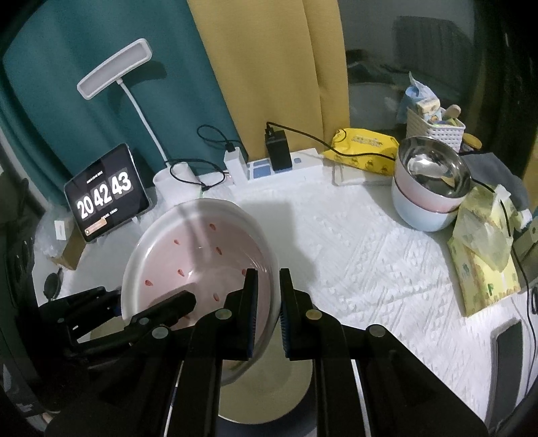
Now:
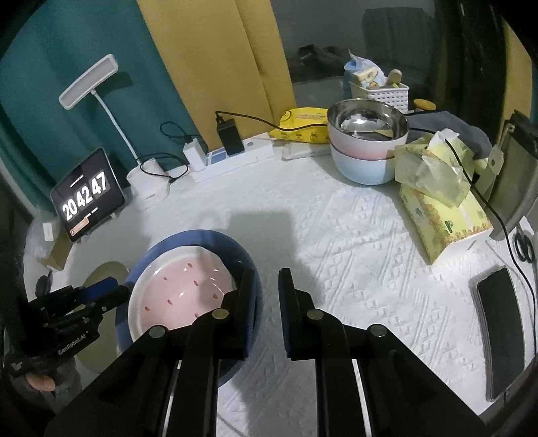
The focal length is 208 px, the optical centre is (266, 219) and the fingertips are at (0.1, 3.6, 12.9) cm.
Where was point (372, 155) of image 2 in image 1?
[436, 206]
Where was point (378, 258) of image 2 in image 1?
[424, 308]
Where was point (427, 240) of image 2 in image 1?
[467, 296]
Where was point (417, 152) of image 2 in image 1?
[481, 218]
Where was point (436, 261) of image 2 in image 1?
[471, 315]
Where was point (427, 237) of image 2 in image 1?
[468, 292]
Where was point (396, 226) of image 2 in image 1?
[442, 276]
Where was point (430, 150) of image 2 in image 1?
[492, 218]
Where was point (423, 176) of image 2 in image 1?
[479, 238]
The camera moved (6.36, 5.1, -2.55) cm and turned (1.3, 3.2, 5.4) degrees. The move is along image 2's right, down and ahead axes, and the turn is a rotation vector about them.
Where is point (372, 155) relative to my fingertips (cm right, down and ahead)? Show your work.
Same point in image 1: (436, 206)
Lens distortion: too large to triangulate
Depth by eye: about 22.4 cm
Right of the camera: about 13.0 cm
Down from the camera: about -7.9 cm
From the fingertips = (right, down, depth) - fingertips = (13.0, -7.9, 22.4) - (0.1, 3.6, 12.9) = (12.9, -11.5, 9.5) cm
Between the fingers? no
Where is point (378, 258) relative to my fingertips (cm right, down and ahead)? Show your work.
Same point in image 1: (424, 308)
Lens distortion: too large to triangulate
Depth by eye: about 21.8 cm
Right of the camera: about 13.3 cm
Down from the camera: about 4.7 cm
From the fingertips = (right, down, depth) - fingertips = (13.3, 4.7, 21.8) - (0.1, 3.6, 12.9) = (13.2, 1.1, 8.9) cm
Between the fingers? no
